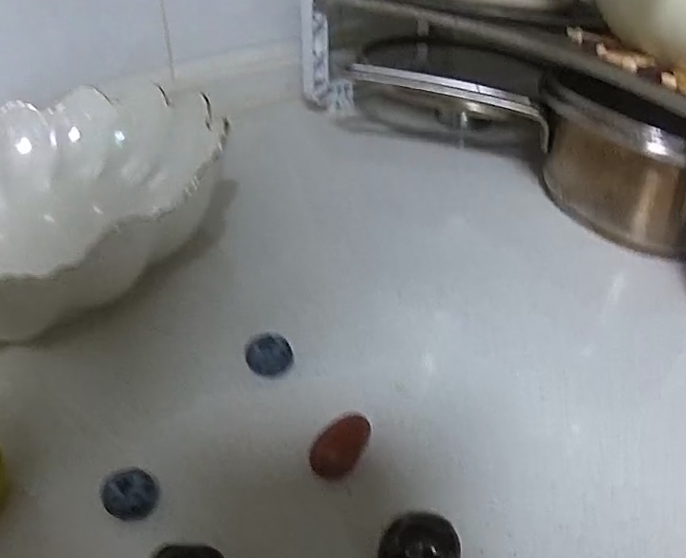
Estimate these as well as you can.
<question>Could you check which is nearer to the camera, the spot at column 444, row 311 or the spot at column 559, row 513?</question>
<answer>I'd say the spot at column 559, row 513.</answer>
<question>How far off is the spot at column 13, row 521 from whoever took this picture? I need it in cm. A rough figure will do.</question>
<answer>Looks like 20 cm.</answer>
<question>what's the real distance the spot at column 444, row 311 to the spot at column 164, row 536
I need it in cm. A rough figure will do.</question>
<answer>Just about 19 cm.</answer>
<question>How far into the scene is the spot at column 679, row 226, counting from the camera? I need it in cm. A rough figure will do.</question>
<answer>It's 37 cm away.</answer>
